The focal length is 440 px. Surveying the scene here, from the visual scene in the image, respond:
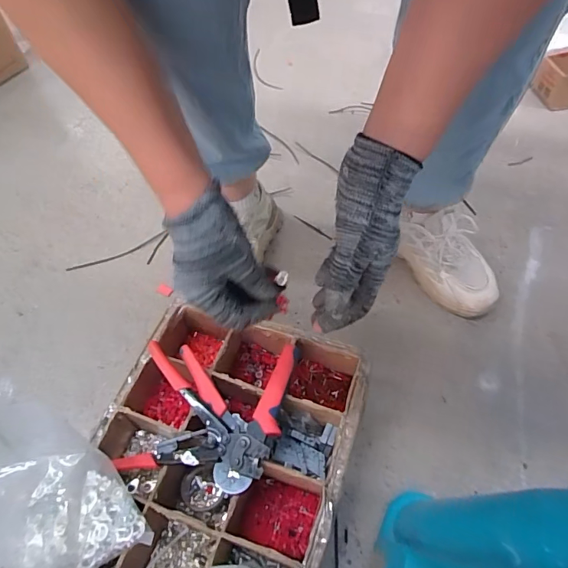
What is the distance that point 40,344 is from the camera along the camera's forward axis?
26.34 inches

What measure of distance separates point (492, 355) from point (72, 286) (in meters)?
0.666

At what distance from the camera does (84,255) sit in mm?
766

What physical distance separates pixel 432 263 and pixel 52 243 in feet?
2.151

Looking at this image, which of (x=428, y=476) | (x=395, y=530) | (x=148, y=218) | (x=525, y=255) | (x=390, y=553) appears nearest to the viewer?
(x=390, y=553)

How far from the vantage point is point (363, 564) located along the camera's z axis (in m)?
0.496

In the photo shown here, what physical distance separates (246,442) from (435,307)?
0.368m

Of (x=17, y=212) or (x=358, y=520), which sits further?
(x=17, y=212)

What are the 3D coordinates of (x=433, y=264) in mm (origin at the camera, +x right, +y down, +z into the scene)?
(224, -29, 655)

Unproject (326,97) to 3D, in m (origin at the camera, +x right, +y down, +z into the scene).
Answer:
(0.098, -0.430, 1.011)

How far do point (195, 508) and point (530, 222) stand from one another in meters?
0.696

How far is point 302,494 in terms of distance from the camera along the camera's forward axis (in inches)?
19.84

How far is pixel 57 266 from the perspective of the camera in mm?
755

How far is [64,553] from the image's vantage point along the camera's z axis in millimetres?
421

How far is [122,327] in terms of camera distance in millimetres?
690

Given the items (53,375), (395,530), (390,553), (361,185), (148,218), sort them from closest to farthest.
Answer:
1. (361,185)
2. (390,553)
3. (395,530)
4. (53,375)
5. (148,218)

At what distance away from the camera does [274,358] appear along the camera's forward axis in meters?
0.602

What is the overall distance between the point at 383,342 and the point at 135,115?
45.6 centimetres

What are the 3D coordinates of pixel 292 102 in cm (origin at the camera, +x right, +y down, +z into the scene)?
(2.1, -42.3, 102.4)

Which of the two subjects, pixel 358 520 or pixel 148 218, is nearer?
pixel 358 520

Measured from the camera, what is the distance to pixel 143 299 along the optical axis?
71.3cm

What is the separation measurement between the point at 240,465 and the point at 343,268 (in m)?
0.241
